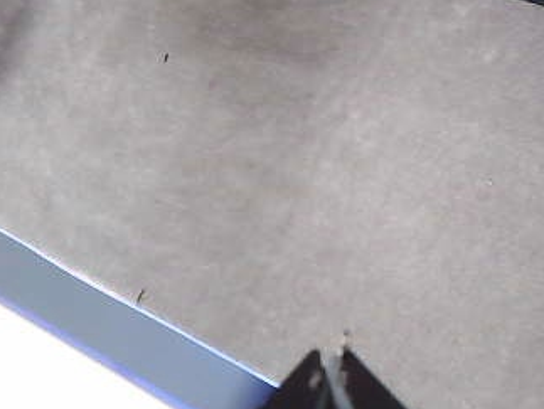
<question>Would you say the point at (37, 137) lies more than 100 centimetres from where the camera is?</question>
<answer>No.</answer>
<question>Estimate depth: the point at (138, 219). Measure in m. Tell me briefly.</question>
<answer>Seen from the camera, the point at (138, 219) lies at a depth of 0.493 metres.</answer>
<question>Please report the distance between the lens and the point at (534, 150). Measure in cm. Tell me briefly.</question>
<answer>From where the picture was taken, the point at (534, 150) is about 38.7 centimetres away.</answer>
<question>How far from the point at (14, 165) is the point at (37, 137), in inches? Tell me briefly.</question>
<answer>Measured point to point, the point at (37, 137) and the point at (14, 165) are 1.1 inches apart.</answer>
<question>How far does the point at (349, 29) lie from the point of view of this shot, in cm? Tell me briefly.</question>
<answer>The point at (349, 29) lies at roughly 45.6 centimetres from the camera.</answer>
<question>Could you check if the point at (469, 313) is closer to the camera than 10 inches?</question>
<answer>No.</answer>
